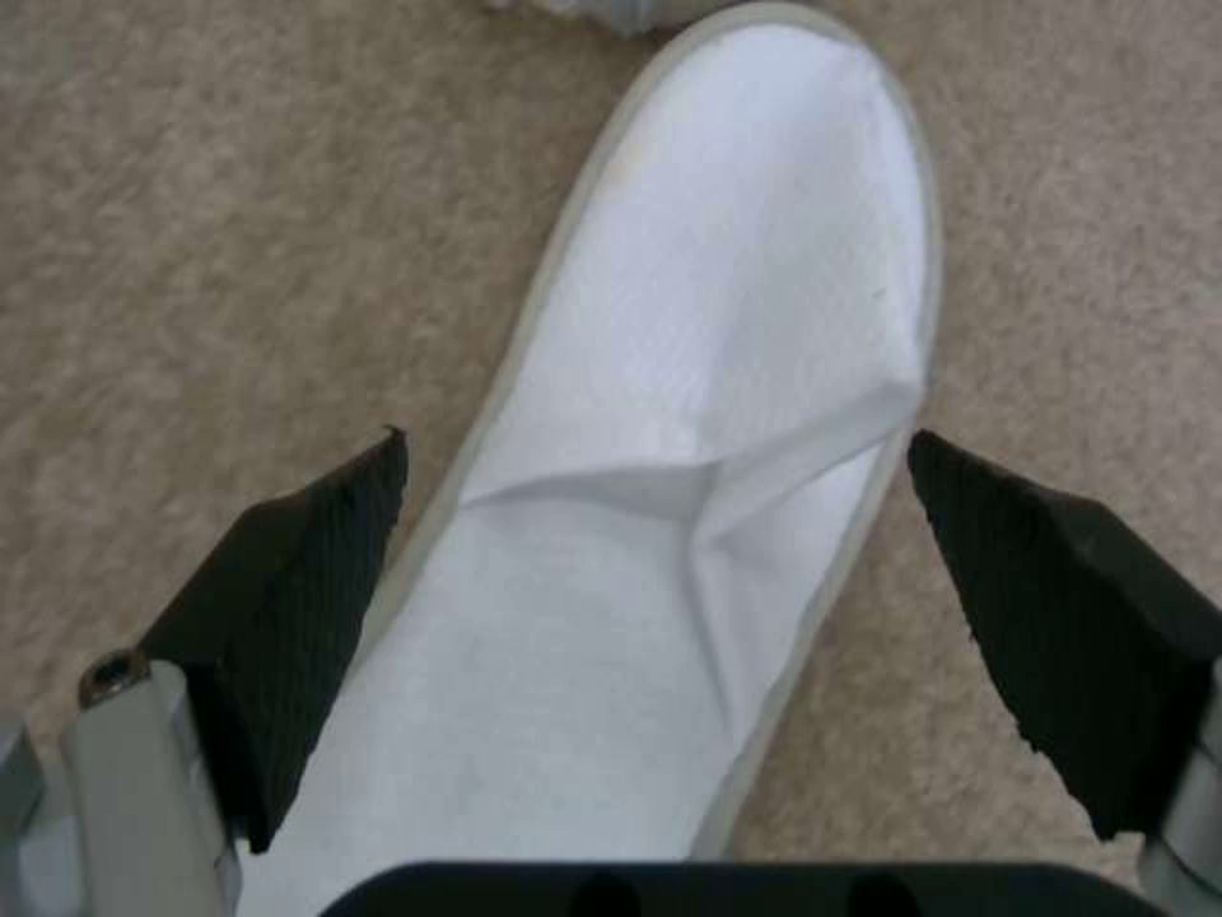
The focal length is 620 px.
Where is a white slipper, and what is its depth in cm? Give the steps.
Location: (596, 615)
Endpoints: (471, 433), (826, 608)
Apparent size = sqrt((826 - 471)^2 + (608 - 433)^2) = 396 px
Actual size: about 9.9 cm
Distance from the camera = focal length * actual size / apparent size = 620 * 9.9 / 396 = 15.5 cm
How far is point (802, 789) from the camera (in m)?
0.158
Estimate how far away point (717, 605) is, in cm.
14.7
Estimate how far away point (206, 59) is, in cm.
18.5
